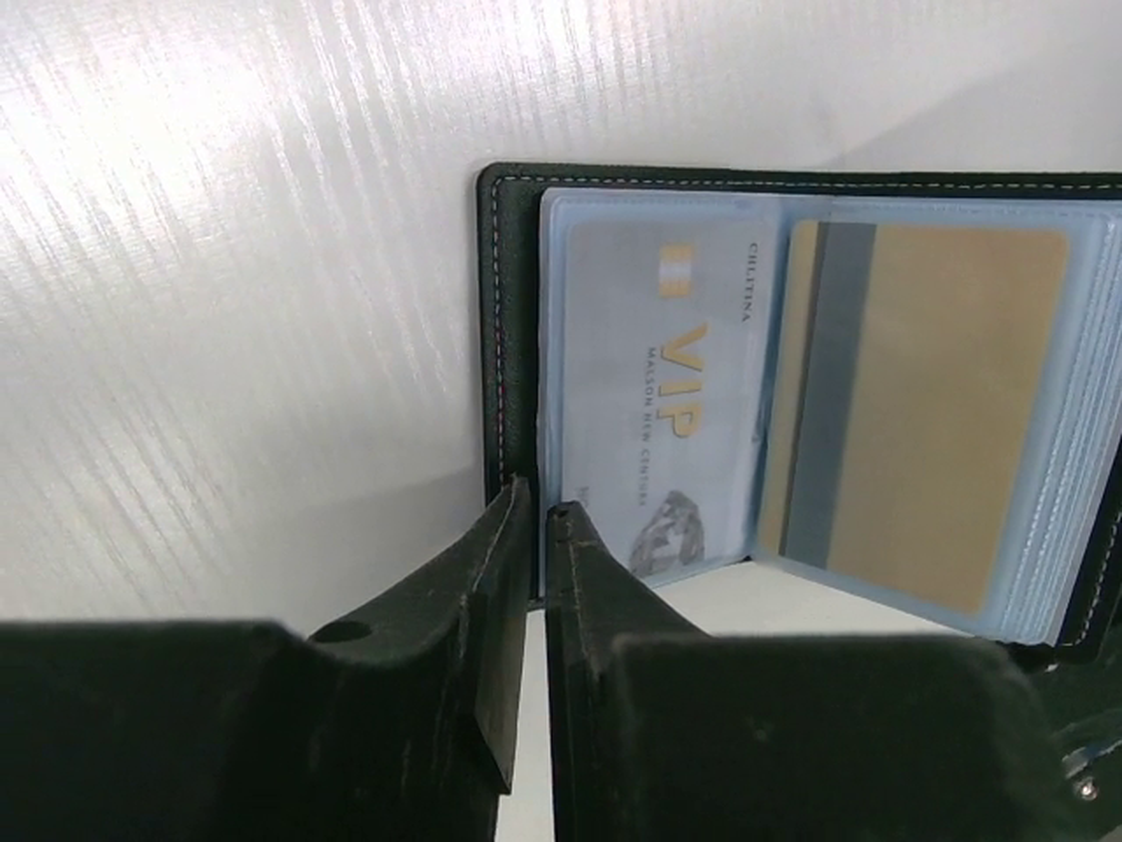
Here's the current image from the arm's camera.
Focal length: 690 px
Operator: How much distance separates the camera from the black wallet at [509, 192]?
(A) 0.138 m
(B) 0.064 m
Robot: A
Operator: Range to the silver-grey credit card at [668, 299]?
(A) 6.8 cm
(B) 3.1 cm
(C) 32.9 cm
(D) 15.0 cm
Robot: D
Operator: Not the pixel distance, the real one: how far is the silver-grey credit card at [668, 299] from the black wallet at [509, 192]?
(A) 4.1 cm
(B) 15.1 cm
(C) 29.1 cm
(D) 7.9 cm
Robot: A
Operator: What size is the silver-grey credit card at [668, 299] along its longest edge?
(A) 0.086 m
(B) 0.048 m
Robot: A
